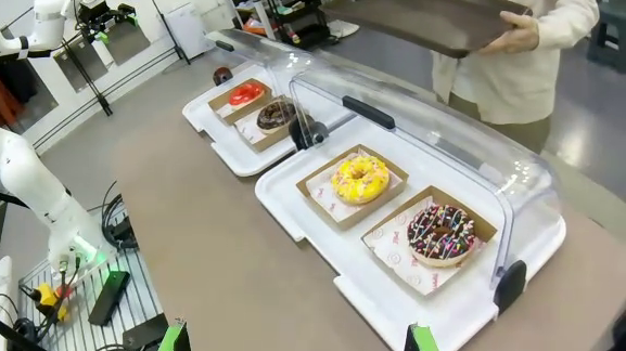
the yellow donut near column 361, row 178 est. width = 9 centimetres
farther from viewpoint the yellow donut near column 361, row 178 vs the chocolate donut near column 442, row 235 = the yellow donut
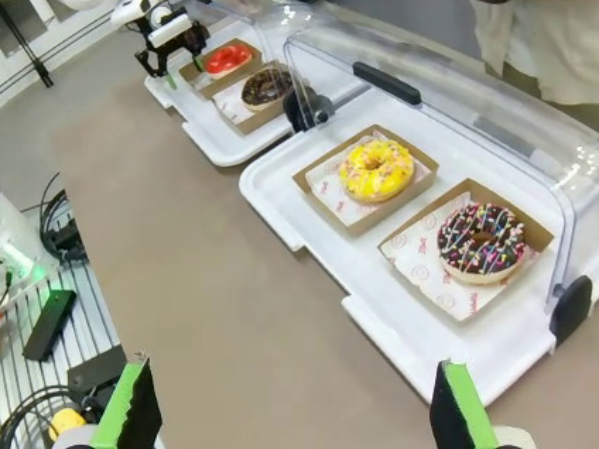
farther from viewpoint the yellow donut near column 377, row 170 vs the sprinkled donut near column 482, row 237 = the yellow donut
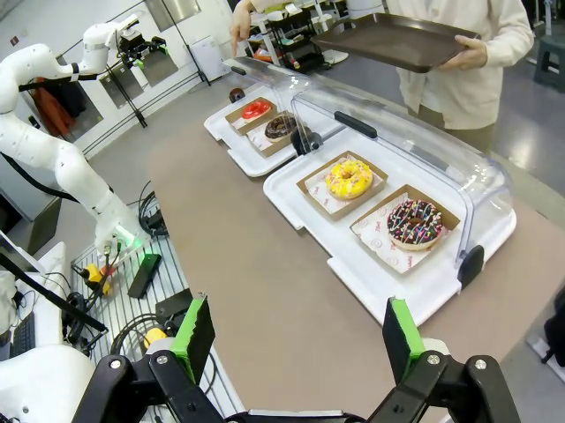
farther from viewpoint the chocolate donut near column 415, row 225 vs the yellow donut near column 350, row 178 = the yellow donut
